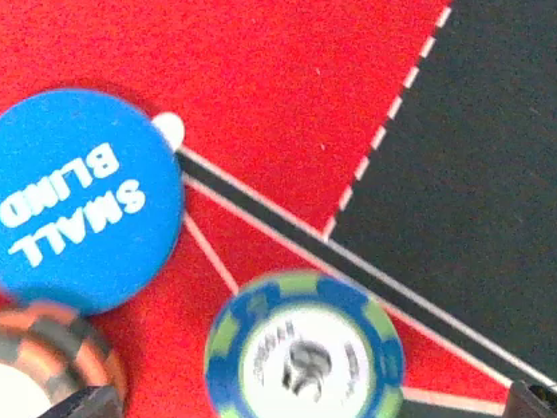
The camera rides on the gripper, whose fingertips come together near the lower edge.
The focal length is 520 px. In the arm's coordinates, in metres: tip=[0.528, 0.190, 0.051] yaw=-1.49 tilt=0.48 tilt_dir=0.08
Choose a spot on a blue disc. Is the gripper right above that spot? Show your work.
Blue disc: pixel (72, 194)
Going straight down, the gripper lands at: (312, 401)
Gap right in the image ≈ -0.052 m
Gap up in the image ≈ 0.042 m
Image right, in the arm's axes = (cos(yaw), sin(yaw)) = (cos(-1.49), sin(-1.49)) = (0.081, -0.997)
Image up, in the arm's axes = (-sin(yaw), cos(yaw)) = (0.997, 0.081)
Move = gap right × image right + gap up × image up = -0.052 × (0.081, -0.997) + 0.042 × (0.997, 0.081) = (0.038, 0.055) m
Goal = tip + move = (0.528, 0.190) + (0.038, 0.055) = (0.566, 0.245) m
Length of the move = √(0.038² + 0.055²) = 0.067 m
Lined up (within 0.02 m)? 0.067 ≥ 0.02, so no
